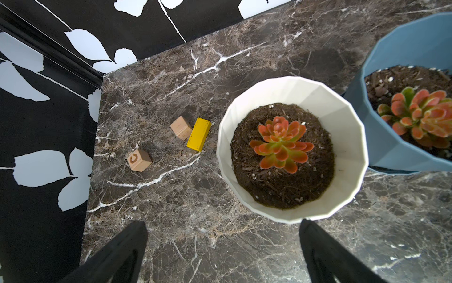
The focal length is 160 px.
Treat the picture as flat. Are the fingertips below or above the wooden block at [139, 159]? Below
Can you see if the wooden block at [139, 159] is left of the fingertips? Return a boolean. True
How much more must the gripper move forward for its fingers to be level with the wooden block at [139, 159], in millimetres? 196
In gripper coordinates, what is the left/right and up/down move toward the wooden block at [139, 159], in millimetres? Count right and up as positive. (-162, -89)
